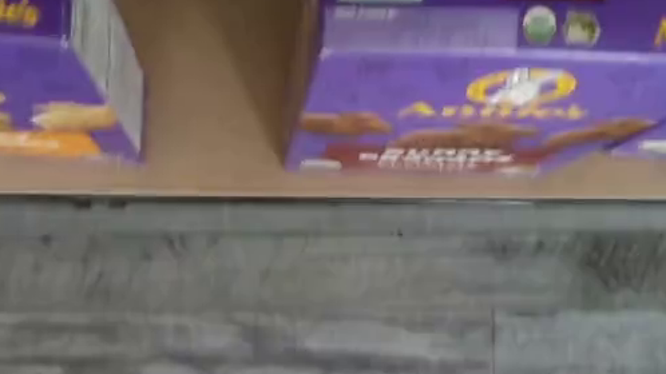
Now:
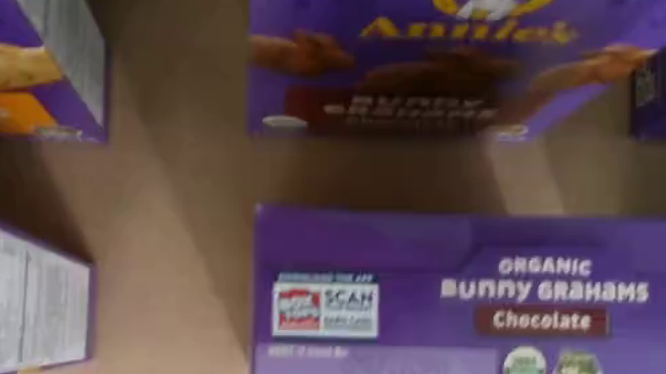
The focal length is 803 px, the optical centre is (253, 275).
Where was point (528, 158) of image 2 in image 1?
out of view
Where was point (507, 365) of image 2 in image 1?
[526, 22]
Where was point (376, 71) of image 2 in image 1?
out of view
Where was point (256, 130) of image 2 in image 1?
out of view
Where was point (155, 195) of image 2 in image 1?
[199, 16]
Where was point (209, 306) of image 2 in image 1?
[247, 117]
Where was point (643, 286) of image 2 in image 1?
out of view
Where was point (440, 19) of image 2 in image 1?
out of view
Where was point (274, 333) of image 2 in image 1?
out of view
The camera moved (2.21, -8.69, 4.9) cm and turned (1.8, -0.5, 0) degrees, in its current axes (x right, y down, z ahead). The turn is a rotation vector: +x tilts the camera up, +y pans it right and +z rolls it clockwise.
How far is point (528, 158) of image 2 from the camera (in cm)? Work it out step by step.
Match in image 1: out of view, so can't triangulate
Depth by eye: about 39.4 cm
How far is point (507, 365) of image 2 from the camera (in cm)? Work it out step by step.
Match in image 1: (526, 22)
Lens distortion: small
Without the rotation = (526, 22) rotated by (-1.8, 0.5, 0) degrees = (531, 49)
Parallax in y = 49 - 365 = -316 px
Pixels from centre = 49 - 275 = -226 px
Depth = (focal length * move down - pixels from centre * move ahead) / parallax = (803 * (-8.69) - (-226) * 4.9) / (-316) = (-6978.07 - (-1107.4)) / (-316) = -5870.67 / (-316) = 18.6 cm
